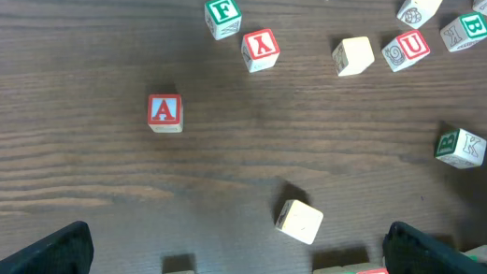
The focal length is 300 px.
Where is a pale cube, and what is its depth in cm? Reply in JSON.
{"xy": [352, 55], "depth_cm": 31.6}
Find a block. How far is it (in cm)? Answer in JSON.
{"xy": [422, 5], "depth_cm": 34.1}
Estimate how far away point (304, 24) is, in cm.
35.6
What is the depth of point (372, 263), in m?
0.299
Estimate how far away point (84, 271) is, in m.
0.093
